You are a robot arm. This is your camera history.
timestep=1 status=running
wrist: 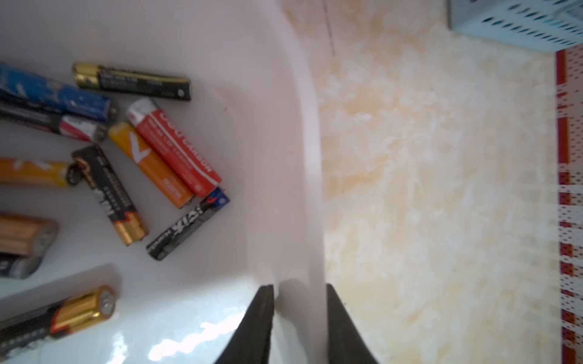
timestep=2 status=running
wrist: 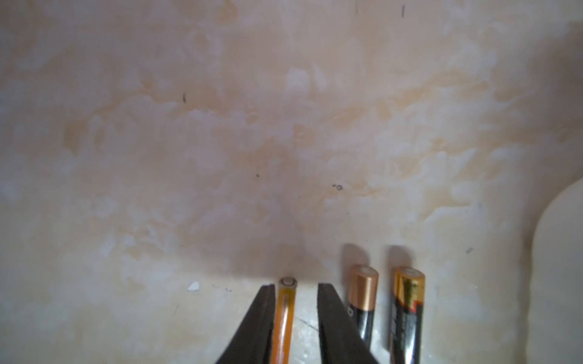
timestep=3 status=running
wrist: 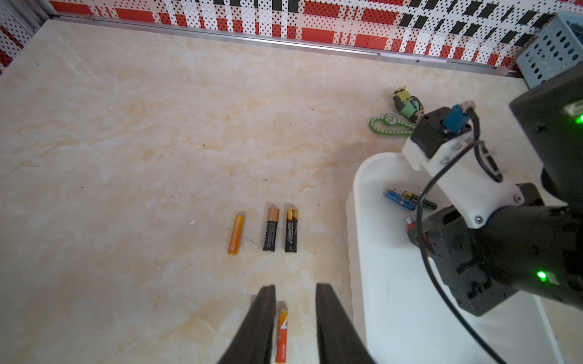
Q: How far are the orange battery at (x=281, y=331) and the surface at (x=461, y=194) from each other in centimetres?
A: roughly 20.3 cm
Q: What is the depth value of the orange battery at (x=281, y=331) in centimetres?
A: roughly 20.5 cm
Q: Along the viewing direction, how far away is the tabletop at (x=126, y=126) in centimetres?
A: roughly 29.1 cm
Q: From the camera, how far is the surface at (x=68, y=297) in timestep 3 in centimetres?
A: roughly 20.7 cm
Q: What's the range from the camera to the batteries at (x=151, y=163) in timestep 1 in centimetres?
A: roughly 9.6 cm
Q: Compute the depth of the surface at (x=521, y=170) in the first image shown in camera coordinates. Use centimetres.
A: roughly 24.3 cm
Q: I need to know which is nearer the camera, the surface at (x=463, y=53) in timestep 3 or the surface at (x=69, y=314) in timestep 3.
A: the surface at (x=69, y=314) in timestep 3
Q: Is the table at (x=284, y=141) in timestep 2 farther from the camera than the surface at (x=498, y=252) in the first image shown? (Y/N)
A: N
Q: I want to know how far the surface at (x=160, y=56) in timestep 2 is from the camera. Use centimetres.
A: roughly 11.9 cm
